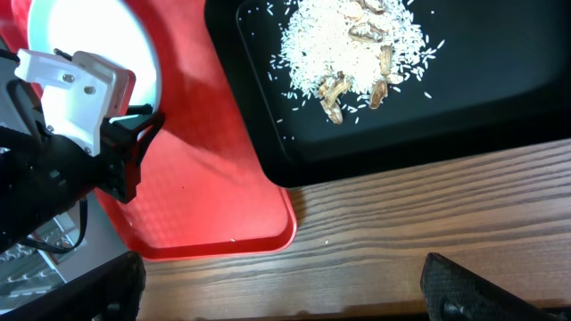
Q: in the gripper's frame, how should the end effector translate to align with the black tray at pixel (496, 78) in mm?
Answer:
Slide 167 mm to the right and 36 mm up.
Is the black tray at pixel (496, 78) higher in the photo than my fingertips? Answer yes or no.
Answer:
Yes.
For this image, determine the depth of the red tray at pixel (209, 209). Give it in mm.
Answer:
That's 379 mm.
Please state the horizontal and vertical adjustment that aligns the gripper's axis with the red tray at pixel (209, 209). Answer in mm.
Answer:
The sideways and vertical offset from the gripper's axis to the red tray at pixel (209, 209) is 98 mm to the left and 146 mm down.
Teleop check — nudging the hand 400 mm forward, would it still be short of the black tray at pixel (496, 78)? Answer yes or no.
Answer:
No
